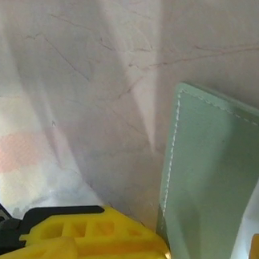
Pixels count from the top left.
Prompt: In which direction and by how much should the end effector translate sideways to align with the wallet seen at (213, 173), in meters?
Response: right by 0.020 m

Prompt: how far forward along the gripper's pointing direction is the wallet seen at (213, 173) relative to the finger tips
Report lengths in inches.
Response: 1.3 in

